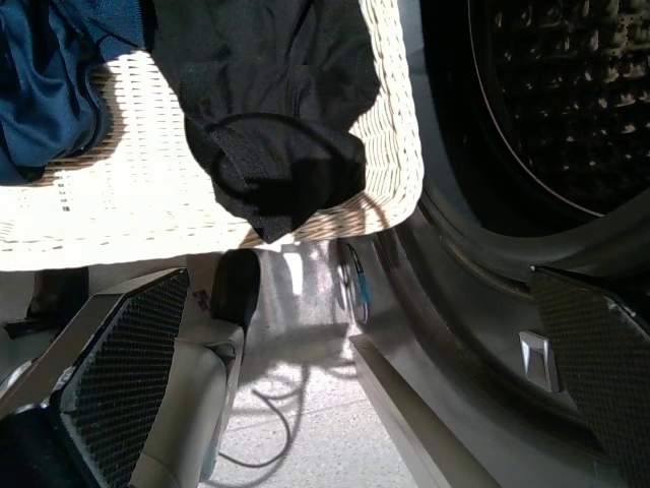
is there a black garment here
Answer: yes
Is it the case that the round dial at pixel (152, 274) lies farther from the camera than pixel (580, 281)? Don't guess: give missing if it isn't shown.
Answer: missing
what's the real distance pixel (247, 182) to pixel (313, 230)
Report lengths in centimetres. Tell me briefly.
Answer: That's roughly 5.5 cm.
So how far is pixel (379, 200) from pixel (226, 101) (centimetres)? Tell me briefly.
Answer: About 12.3 cm apart.
